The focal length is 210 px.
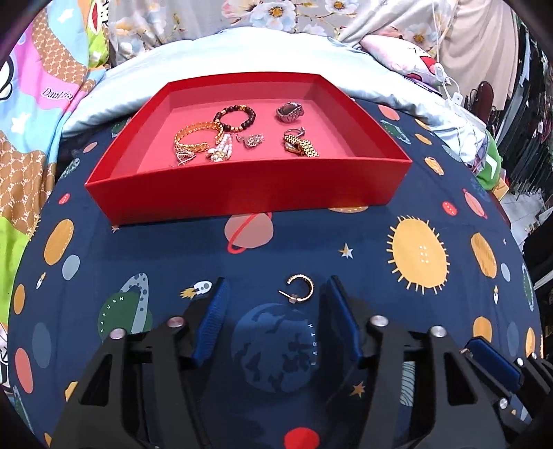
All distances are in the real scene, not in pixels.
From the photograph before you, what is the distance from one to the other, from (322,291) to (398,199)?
12.1 centimetres

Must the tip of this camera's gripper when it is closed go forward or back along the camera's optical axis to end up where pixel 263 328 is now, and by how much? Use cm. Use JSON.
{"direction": "back", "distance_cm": 1.9}

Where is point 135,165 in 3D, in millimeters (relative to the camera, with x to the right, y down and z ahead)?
(-145, -61, 179)

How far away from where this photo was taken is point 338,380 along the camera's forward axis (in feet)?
0.31

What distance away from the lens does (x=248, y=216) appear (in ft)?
0.52

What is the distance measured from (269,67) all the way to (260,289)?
1.349 feet

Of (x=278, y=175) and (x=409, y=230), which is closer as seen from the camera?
(x=278, y=175)

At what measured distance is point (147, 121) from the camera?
196 millimetres

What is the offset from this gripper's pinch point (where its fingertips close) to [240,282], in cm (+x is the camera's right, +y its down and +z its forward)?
(-2.2, 0.1, -0.3)

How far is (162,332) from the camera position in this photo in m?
0.07

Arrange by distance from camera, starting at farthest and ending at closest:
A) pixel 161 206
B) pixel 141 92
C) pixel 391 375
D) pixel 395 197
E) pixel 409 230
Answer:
1. pixel 141 92
2. pixel 395 197
3. pixel 409 230
4. pixel 161 206
5. pixel 391 375

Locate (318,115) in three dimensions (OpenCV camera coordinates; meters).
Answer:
(0.059, -0.154, 0.269)

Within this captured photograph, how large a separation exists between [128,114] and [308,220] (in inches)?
14.70

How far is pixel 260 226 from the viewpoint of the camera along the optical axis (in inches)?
6.02

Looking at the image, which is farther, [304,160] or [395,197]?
[395,197]

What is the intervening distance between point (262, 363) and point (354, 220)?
4.80 inches

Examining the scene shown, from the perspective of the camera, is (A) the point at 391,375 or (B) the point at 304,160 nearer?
(A) the point at 391,375

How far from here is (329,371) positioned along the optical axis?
9.7 cm

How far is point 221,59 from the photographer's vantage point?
38.1 cm

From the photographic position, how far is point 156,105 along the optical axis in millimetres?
213

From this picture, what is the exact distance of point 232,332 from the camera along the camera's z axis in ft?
0.36

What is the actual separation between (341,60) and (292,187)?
0.70m

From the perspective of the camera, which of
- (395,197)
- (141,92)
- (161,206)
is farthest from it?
(141,92)

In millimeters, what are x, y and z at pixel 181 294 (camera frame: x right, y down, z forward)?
(-59, 44, 119)

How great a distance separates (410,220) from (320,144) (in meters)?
0.12

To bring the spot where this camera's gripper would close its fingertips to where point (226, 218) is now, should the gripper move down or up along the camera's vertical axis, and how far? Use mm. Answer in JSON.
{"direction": "up", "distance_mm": 40}

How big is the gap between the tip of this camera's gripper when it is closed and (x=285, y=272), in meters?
0.008
